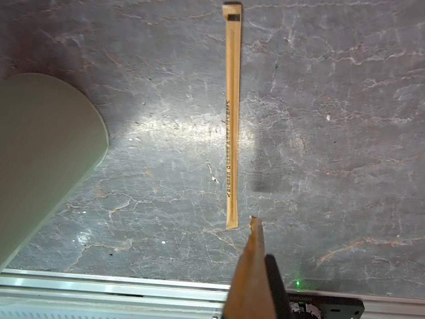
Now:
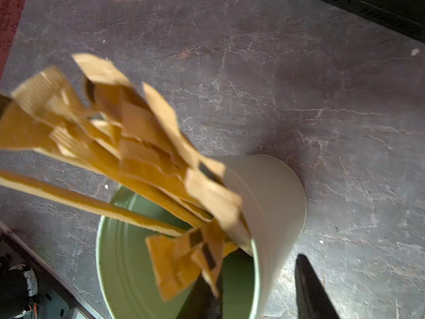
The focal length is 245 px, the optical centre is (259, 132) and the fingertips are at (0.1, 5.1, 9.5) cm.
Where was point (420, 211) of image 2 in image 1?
[200, 82]
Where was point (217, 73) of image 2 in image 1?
out of view
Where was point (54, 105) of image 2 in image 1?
out of view
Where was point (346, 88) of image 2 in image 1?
out of view
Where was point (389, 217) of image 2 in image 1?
[177, 97]
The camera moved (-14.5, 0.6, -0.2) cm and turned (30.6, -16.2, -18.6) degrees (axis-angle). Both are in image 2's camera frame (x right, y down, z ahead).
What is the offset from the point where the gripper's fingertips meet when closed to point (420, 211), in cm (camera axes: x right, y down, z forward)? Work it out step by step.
Same point in image 1: (200, 82)
Lens distortion: small
Without the rotation = (200, 82) rotated by (-30.6, 16.2, 18.6) degrees = (267, 210)
Shift in x = 267 − 420 = -153 px
Pixels from centre = 267 − 259 = 8 px
Depth = (focal length × move right − pixels from centre × move ahead) / shift = (245 × (-14.5) − 8 × (-0.2)) / (-153) = (-3552.5 − (-1.6)) / (-153) = -3550.9 / (-153) = 23.2 cm
Right of the camera ≈ 15.3 cm
Down from the camera ≈ 7.0 cm
From the fingertips = (right, down, depth) − fingertips = (15.3, 7.0, 23.2) − (0.1, 5.1, 9.5) = (15.2, 1.9, 13.7) cm
Would closing now pinch that exact spot? no
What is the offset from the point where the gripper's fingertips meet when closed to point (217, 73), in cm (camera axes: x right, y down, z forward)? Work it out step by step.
Same point in image 1: out of view, so can't triangulate
Depth by eye ≈ 31.2 cm
Right of the camera ≈ -5.4 cm
Down from the camera ≈ -7.0 cm
From the fingertips = (right, down, depth) − fingertips = (-5.4, -7.0, 31.2) − (0.1, 5.1, 9.5) = (-5.5, -12.1, 21.7) cm
Would closing now pinch that exact spot? no
